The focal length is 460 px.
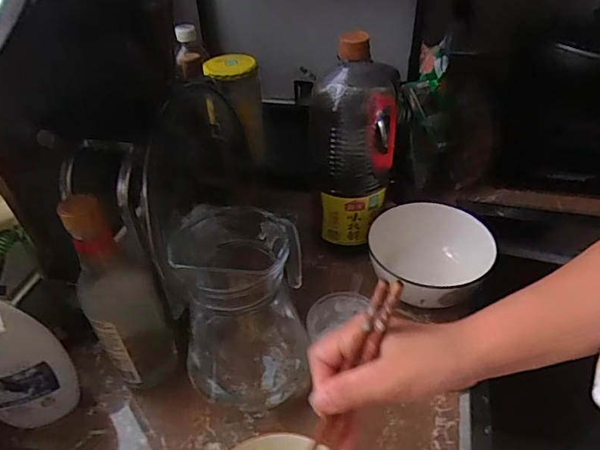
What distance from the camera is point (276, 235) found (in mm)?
450

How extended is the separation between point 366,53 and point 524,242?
0.439 metres

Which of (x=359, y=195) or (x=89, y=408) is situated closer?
(x=89, y=408)

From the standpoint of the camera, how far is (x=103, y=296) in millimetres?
428

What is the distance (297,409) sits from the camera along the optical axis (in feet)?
1.616

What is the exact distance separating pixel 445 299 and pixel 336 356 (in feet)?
0.796

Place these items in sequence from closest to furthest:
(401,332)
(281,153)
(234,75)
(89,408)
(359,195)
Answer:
(401,332) → (89,408) → (359,195) → (234,75) → (281,153)

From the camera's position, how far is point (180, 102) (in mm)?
543

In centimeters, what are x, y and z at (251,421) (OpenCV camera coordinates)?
(-5.1, 20.6, 48.4)

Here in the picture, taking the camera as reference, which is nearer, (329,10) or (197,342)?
(197,342)

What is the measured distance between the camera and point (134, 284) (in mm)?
456

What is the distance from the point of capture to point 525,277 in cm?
76.9

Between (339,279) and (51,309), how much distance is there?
1.221ft

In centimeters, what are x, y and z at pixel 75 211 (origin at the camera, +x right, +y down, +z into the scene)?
(-18.3, -1.1, 37.6)

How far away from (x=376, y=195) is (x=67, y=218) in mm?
363

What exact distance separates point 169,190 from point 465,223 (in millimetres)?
398

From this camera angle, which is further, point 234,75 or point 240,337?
point 234,75

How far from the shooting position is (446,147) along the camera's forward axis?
2.282 feet

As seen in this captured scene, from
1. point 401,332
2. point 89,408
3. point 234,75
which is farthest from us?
point 234,75

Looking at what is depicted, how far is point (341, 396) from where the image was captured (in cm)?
31.0

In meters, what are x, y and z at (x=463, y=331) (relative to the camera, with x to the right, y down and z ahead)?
(0.109, 0.071, 0.308)

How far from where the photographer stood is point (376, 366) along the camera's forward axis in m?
0.310

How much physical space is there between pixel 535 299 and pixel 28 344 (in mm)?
434
